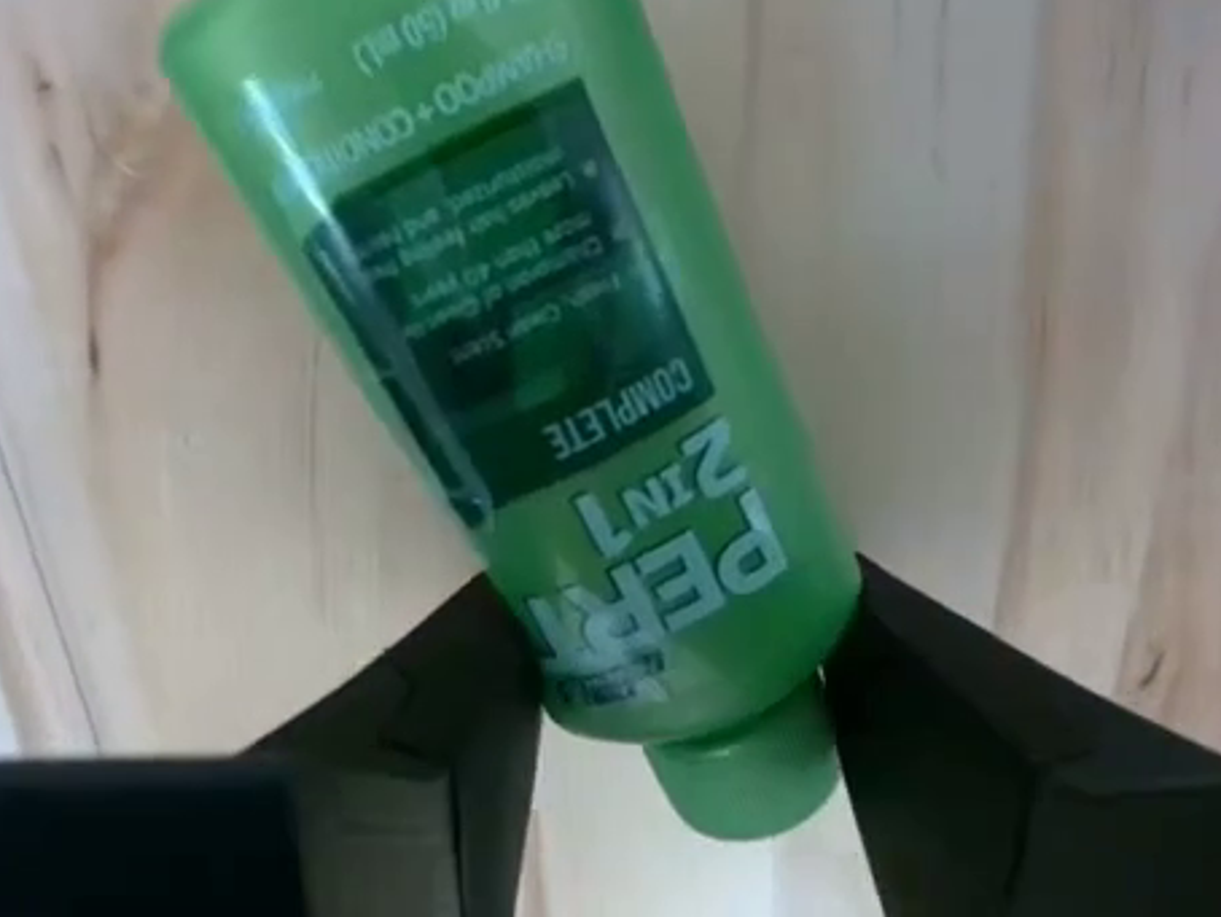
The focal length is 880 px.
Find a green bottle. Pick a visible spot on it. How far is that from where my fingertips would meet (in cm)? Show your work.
Where the fingertips would meet: at (688, 585), depth ≈ 10.9 cm
Green bottle: at (423, 87), depth ≈ 6.3 cm
Ahead = object depth - fingertip depth = 6.3 - 10.9 = -4.6 cm
Right of the fingertips ≈ -2.4 cm
Down from the fingertips ≈ -4.4 cm
Straight-line distance = √(ahead² + right² + down²) = √((-4.6)² + (-2.4)² + (-4.4)²) = 6.8 cm
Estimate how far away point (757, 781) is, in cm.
8.6
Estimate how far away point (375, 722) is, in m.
0.063
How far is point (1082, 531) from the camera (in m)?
0.091
